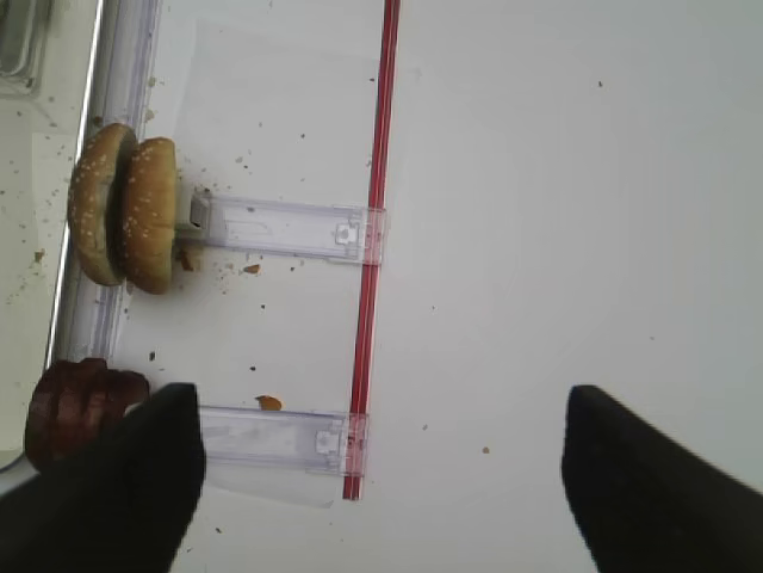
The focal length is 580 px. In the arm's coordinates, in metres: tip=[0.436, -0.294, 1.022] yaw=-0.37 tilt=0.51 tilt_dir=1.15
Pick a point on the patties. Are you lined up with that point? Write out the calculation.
Patties: at (78, 407)
Spot straight below the gripper: (368, 372)
Gap right in the image ≈ -0.152 m
Gap up in the image ≈ -0.016 m
Image right, in the arm's axes = (cos(yaw), sin(yaw)) = (cos(-0.37), sin(-0.37)) = (0.932, -0.362)
Image up, in the arm's axes = (-sin(yaw), cos(yaw)) = (0.362, 0.932)
Move = gap right × image right + gap up × image up = -0.152 × (0.932, -0.362) + (-0.016) × (0.362, 0.932) = (-0.147, 0.040) m
Goal = tip + move = (0.436, -0.294) + (-0.147, 0.040) = (0.289, -0.254) m
Distance to move = √((-0.147)² + 0.040²) = 0.152 m
Lined up (within 0.02 m)? 0.152 ≥ 0.02, so no
